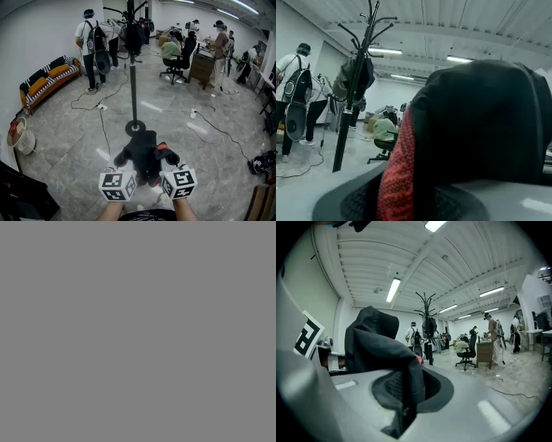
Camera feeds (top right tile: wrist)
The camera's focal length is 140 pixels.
Which object has the greater depth, the red-lined fabric at pixel x=400, y=192 or the surface at x=421, y=30? -> surface at x=421, y=30
distance camera the surface at x=459, y=26
(in m) A rough figure will do. -> 2.5
How far into the scene is the surface at x=318, y=18, counting from the camera (m)? A rough figure will do. -> 2.6
How far away does the surface at x=400, y=5 sit from the point where this was shot (m)? A rough figure will do. -> 2.2
Find the distance between the surface at x=482, y=57 and the camera. (in m) A rough figure will do. -> 3.6
